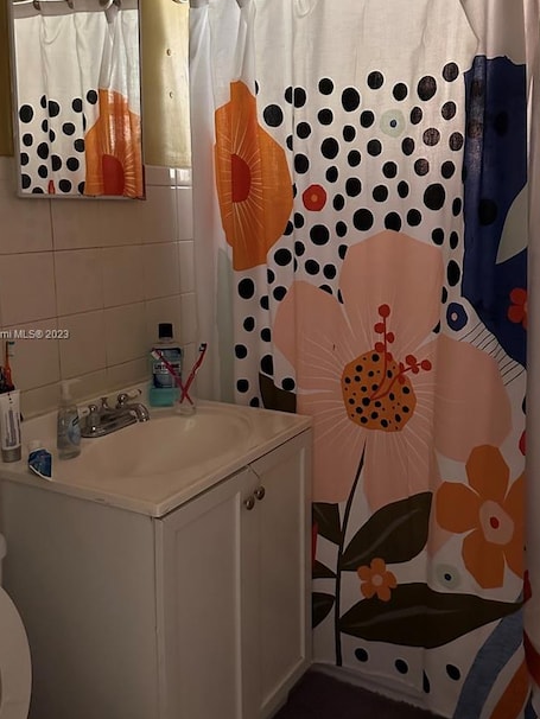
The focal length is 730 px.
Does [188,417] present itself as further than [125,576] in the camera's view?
Yes

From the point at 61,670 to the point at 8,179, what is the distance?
1126 mm

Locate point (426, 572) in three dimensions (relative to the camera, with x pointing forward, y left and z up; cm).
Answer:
(204, -44, -59)

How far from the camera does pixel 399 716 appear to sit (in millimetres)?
2079

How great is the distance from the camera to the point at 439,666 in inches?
80.6

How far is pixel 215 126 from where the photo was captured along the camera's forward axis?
212cm

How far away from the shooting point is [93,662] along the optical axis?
164cm

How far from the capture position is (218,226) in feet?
7.14

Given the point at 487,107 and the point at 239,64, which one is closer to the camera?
the point at 487,107

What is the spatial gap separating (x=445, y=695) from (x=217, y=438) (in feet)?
3.15

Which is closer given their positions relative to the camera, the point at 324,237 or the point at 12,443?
the point at 12,443

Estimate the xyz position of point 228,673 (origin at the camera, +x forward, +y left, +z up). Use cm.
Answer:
(179, 10, -76)

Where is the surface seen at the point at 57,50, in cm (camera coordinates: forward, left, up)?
(175, 51, 75)

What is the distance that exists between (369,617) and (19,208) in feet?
4.86

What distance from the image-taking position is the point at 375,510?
6.83 ft

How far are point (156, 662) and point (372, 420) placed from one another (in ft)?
2.78

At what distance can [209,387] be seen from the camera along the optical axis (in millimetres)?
2293

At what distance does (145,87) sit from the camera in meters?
2.04

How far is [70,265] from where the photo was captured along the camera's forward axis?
187 centimetres

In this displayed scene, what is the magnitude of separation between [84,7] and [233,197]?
62cm

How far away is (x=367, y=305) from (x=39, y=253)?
2.80ft
